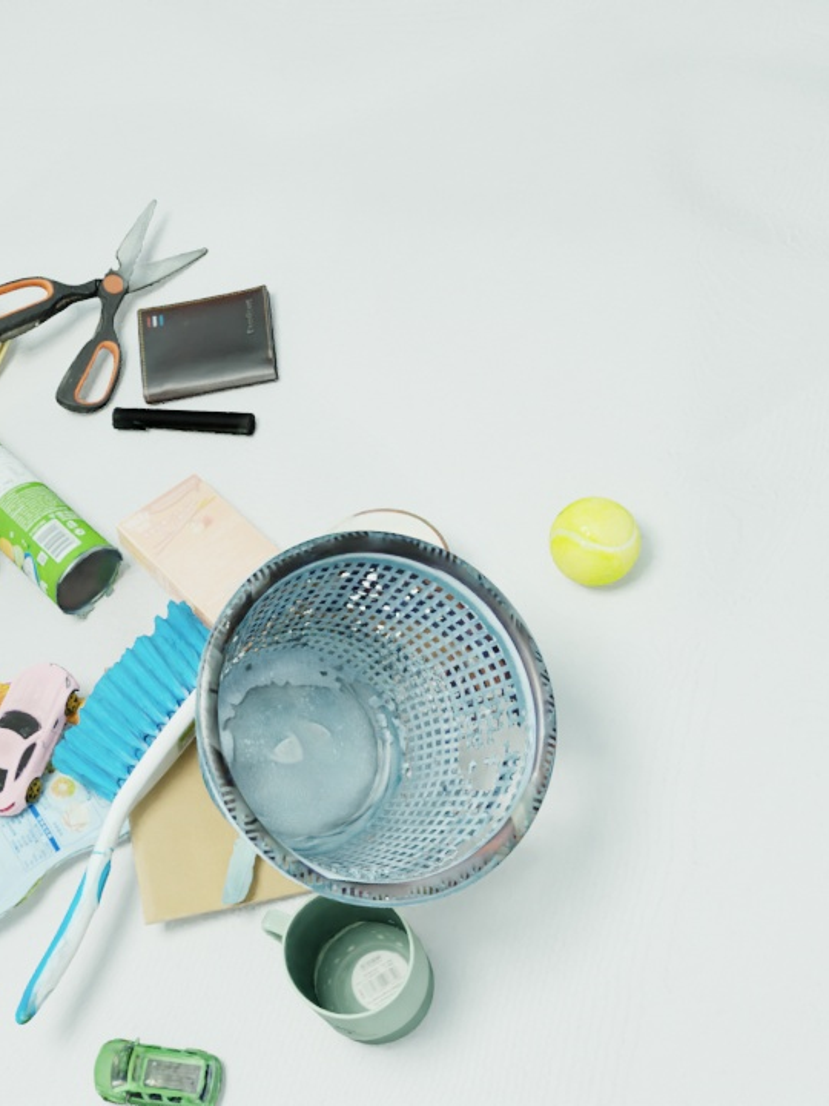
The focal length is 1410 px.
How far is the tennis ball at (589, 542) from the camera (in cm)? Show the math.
Edge pixels: (548, 542), (641, 542)
Actual size parallel to the image plane: about 6.8 cm
Size in the image = 641 - 548 = 93 px
Distance = focal length * actual size / size in the image = 1410 * 6.8 / 93 = 103.1 cm
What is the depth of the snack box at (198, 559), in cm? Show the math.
Edge pixels: (125, 517), (223, 608)
Actual size parallel to the image plane: about 10.7 cm
Size in the image = sqrt((223 - 125)^2 + (608 - 517)^2) = 134 px
Distance = focal length * actual size / size in the image = 1410 * 10.7 / 134 = 112.6 cm
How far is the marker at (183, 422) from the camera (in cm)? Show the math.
Edge pixels: (111, 418), (256, 424)
Actual size parallel to the image plane: about 12.6 cm
Size in the image = sqrt((256 - 111)^2 + (424 - 418)^2) = 145 px
Distance = focal length * actual size / size in the image = 1410 * 12.6 / 145 = 122.5 cm
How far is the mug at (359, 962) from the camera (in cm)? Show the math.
Edge pixels: (264, 918), (424, 1017)
Actual size parallel to the image plane: about 12.3 cm
Size in the image = sqrt((424 - 264)^2 + (1017 - 918)^2) = 188 px
Distance = focal length * actual size / size in the image = 1410 * 12.3 / 188 = 92.2 cm
